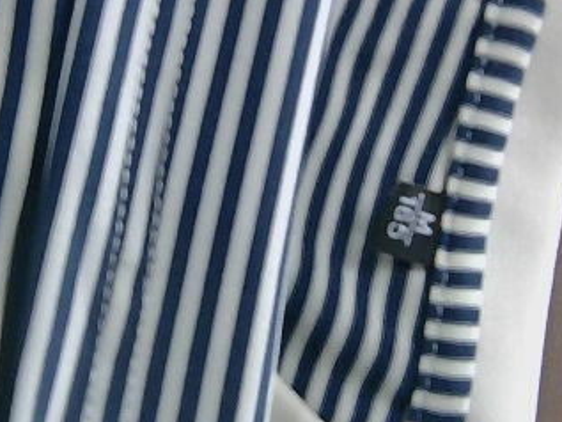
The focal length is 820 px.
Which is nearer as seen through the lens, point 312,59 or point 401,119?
point 312,59

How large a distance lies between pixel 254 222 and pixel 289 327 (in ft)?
0.09

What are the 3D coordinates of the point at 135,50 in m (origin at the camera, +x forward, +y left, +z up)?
(0.131, 0.024, 0.026)

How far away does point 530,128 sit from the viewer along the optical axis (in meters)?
0.16

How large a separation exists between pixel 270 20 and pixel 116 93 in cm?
2.8

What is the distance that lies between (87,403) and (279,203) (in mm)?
46

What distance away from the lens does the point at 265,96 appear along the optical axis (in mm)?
134

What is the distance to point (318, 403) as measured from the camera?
0.16 m

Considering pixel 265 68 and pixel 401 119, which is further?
pixel 401 119

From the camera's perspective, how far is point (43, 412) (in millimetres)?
131

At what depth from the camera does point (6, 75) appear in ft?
0.42

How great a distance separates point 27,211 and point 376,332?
0.223 ft

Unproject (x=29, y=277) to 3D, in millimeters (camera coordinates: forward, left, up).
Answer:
(130, 40, -11)

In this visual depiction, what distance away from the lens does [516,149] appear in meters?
0.16

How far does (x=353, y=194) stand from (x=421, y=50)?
30 millimetres

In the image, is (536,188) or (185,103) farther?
(536,188)

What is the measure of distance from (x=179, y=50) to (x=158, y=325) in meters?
0.04

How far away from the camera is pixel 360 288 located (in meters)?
0.16

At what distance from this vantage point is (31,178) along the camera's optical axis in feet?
0.43

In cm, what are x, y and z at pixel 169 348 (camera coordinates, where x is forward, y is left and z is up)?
(13.5, 1.8, -2.3)

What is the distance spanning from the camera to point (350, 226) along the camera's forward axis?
6.17 inches
